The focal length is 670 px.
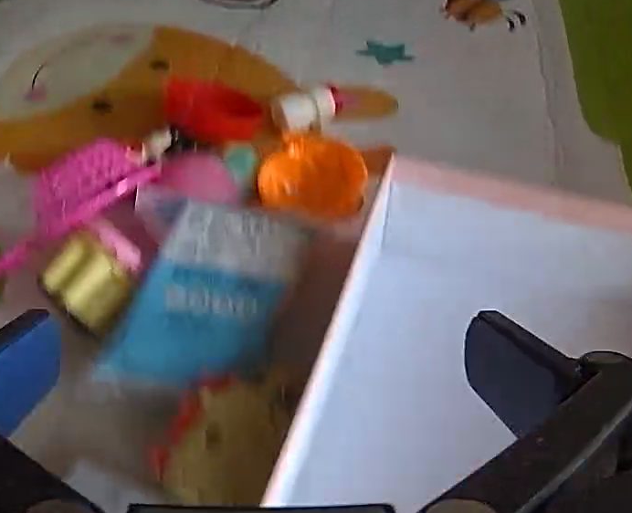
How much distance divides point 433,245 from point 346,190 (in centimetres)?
5.8

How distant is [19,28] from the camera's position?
513 mm

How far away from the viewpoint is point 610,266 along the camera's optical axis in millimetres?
330

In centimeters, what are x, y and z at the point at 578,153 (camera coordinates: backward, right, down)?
(-43.5, 17.9, -6.5)

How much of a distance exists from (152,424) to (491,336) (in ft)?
0.71

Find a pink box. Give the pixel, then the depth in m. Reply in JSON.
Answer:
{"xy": [526, 298], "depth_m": 0.354}

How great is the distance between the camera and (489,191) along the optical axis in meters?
0.33

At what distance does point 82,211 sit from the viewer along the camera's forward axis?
320mm

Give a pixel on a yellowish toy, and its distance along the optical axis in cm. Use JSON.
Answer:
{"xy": [225, 439], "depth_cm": 26.1}

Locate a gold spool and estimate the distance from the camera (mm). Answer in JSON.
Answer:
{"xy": [88, 281], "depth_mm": 302}

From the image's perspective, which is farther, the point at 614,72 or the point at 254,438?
the point at 614,72

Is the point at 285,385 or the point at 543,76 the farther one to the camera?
the point at 543,76

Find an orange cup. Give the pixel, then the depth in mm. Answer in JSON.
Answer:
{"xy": [311, 179], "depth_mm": 378}

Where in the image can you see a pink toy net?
[79,190]

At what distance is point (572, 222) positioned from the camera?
12.53 inches

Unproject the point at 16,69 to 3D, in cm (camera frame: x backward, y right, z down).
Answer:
(-46.6, -22.6, -13.7)

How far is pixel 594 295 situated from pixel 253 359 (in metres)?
0.19

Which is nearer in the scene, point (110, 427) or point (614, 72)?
point (110, 427)

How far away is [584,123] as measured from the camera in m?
0.45

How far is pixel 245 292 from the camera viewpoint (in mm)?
300

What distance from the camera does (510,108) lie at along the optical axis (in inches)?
18.61

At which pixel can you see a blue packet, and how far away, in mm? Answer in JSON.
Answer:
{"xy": [211, 298], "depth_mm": 295}

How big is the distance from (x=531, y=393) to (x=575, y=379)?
0.041ft
